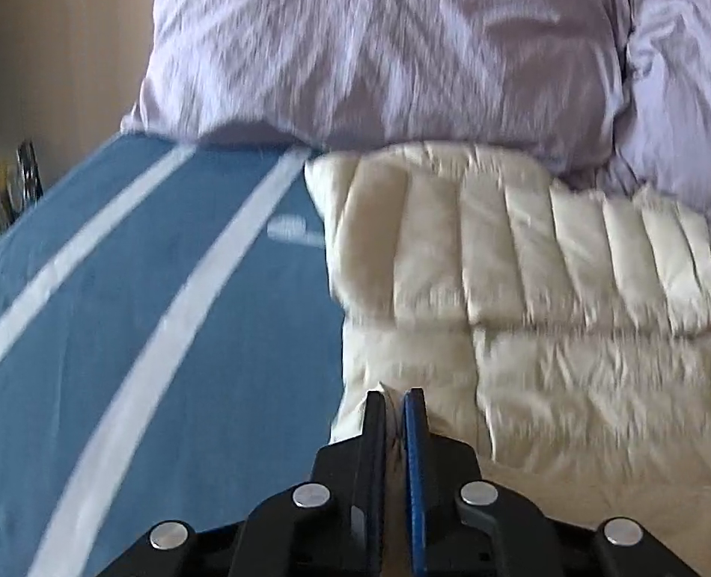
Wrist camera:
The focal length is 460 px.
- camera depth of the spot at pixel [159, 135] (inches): 19.3
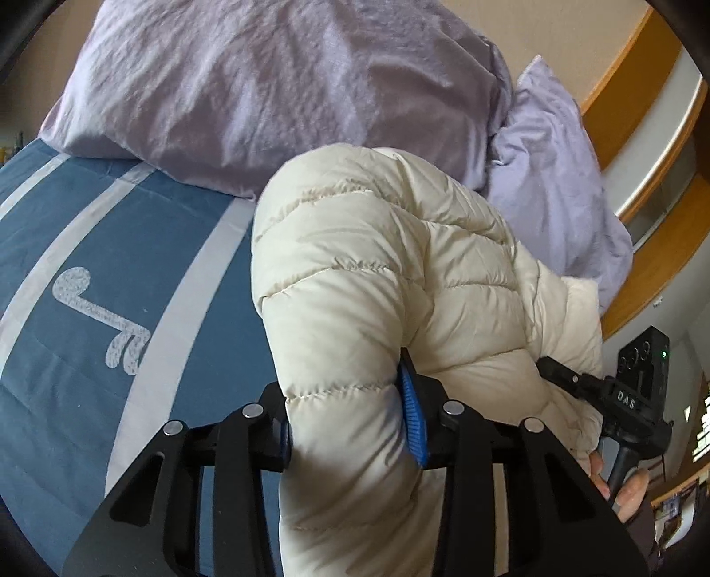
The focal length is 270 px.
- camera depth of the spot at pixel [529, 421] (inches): 2.6
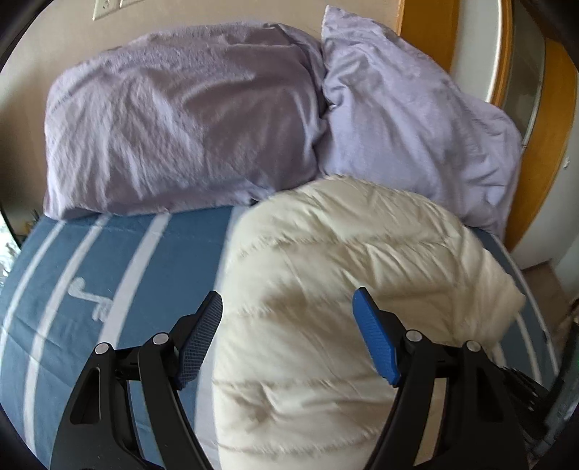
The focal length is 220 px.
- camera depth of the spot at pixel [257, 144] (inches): 11.8
